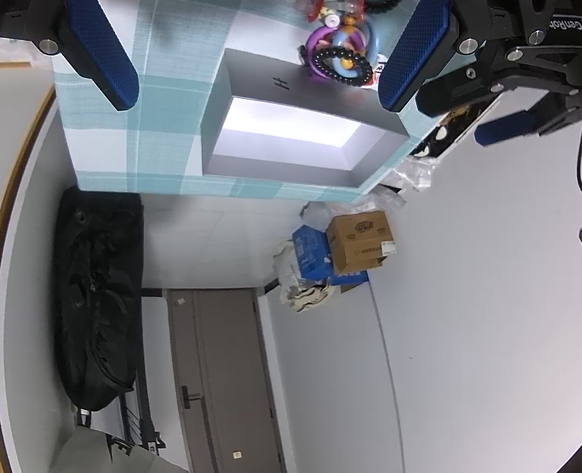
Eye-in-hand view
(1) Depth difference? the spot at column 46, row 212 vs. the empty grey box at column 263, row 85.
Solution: 158 mm
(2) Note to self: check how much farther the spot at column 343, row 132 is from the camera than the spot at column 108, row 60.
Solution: 259 mm
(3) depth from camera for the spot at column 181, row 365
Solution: 2120 mm
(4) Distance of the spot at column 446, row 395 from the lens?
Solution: 990 mm
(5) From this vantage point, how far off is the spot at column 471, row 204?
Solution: 969 mm
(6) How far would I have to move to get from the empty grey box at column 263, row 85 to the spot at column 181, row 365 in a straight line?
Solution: 2441 mm
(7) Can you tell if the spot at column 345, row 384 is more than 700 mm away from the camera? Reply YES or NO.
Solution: YES
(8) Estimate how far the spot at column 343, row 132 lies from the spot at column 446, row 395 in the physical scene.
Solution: 1243 mm
